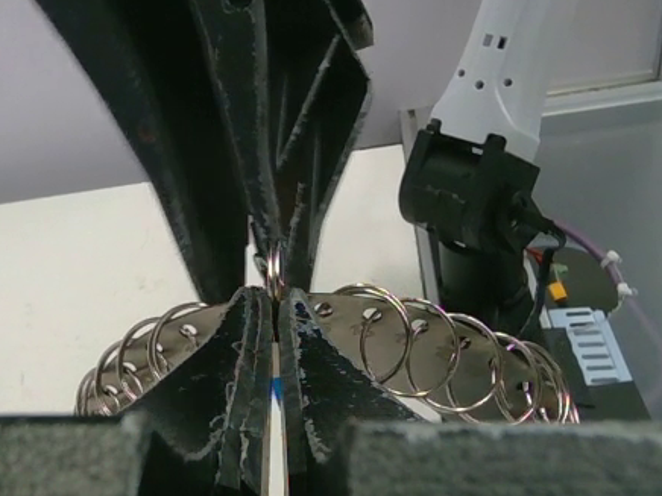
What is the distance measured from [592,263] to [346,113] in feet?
1.339

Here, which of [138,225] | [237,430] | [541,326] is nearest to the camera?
[237,430]

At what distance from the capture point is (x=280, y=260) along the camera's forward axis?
0.161 meters

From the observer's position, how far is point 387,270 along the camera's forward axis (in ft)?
1.880

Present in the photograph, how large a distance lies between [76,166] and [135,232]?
7.36 inches

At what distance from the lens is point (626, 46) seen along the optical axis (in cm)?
70.3

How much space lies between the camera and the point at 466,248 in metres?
0.471

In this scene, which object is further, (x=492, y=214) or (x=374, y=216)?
(x=374, y=216)

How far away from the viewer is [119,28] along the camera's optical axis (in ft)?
0.464

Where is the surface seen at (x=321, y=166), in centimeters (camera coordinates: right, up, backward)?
(-0.3, 2.2, -18.0)

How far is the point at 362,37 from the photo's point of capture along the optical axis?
0.195m

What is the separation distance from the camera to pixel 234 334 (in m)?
0.109

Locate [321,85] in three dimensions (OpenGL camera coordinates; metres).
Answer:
(-0.003, 0.044, -0.177)

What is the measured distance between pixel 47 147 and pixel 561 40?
0.599 metres

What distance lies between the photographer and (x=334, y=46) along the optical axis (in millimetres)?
179

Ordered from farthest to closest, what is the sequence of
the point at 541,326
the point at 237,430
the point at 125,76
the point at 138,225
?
1. the point at 138,225
2. the point at 541,326
3. the point at 125,76
4. the point at 237,430

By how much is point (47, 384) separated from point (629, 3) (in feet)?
2.156

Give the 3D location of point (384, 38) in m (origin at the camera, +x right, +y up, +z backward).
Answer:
(0.056, 0.221, -0.693)

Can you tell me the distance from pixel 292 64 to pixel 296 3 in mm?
15

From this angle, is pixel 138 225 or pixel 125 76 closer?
pixel 125 76

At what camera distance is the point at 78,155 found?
0.779 m

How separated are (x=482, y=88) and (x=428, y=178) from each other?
68 mm
